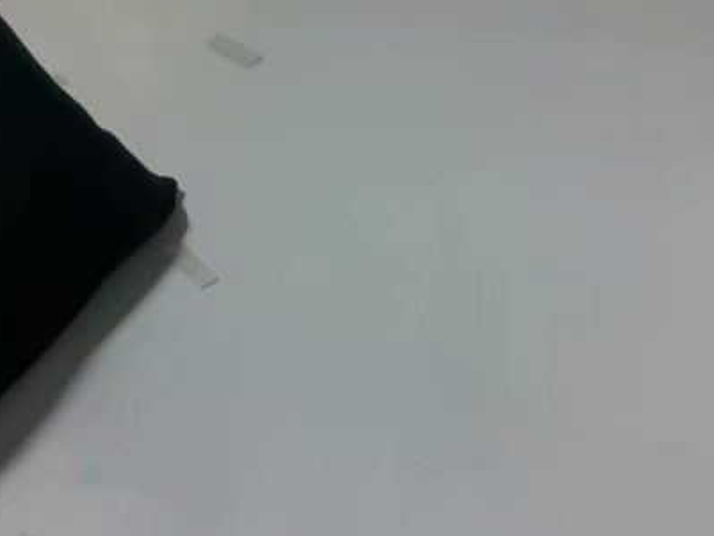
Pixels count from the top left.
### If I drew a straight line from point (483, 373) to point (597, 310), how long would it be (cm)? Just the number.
6.4

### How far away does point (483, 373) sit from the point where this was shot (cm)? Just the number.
45.2

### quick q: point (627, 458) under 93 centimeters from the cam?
yes

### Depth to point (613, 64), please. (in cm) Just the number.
59.3

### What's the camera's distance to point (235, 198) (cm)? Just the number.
51.0

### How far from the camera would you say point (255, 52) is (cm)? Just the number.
58.2

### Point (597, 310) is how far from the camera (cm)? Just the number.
47.8

